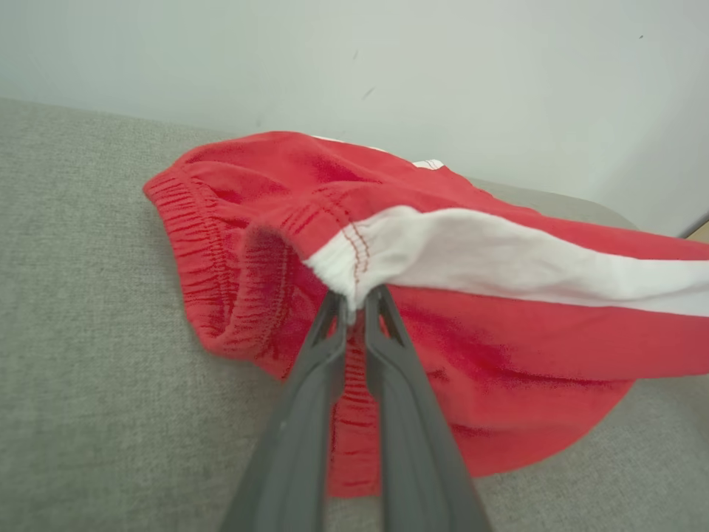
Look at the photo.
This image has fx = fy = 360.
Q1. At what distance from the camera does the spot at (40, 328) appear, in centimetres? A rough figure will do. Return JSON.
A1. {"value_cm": 11}

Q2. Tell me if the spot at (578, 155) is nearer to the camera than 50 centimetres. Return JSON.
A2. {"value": false}

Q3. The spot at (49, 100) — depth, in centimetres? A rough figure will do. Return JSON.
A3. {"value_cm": 32}

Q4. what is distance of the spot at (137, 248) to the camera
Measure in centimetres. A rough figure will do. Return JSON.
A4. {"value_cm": 14}

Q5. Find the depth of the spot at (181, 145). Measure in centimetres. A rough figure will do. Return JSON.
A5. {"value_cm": 21}

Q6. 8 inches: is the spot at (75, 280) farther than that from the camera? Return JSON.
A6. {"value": false}

